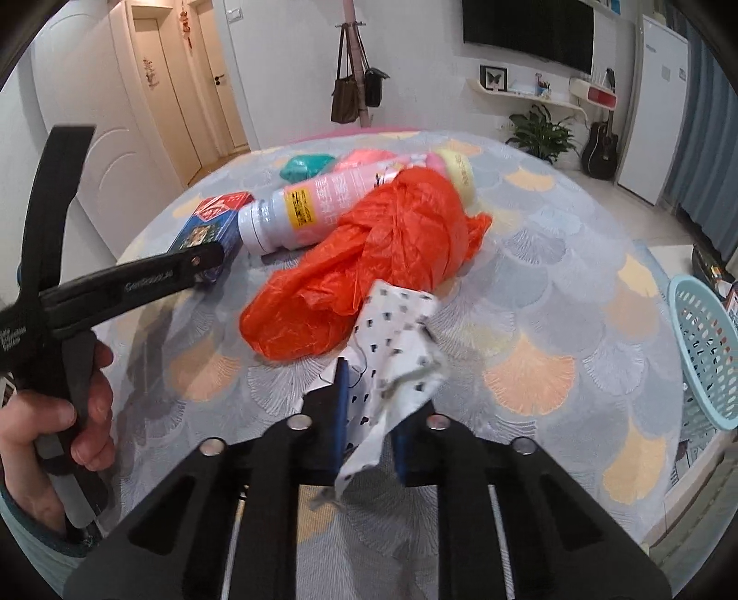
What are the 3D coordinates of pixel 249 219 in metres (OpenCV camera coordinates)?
(-0.083, -0.056, 0.180)

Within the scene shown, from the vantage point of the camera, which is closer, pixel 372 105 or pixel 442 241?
pixel 442 241

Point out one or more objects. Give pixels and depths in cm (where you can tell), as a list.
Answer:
- orange plastic bag (369, 268): 13.1 cm
- crumpled heart-print paper (397, 356): 8.9 cm
- light-blue basket (706, 351)

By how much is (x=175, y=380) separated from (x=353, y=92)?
4.648ft

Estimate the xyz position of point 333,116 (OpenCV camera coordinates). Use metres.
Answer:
(-0.173, -0.908, 1.192)

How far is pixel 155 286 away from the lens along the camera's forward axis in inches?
4.28

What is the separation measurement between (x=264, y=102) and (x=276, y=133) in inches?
8.72

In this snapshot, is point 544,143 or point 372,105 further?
point 544,143

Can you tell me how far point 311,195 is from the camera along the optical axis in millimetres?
176

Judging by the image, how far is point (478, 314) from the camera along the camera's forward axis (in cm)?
15.8

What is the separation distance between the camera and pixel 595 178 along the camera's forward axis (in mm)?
1681

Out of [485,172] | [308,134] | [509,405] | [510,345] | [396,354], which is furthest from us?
[308,134]

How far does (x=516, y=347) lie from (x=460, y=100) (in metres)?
1.86

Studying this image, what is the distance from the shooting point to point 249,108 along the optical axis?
4.289 ft

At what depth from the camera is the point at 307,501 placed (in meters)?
0.11

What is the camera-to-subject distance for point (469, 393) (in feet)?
0.43

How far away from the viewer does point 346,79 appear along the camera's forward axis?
106.7 cm

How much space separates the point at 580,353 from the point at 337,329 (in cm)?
14.2
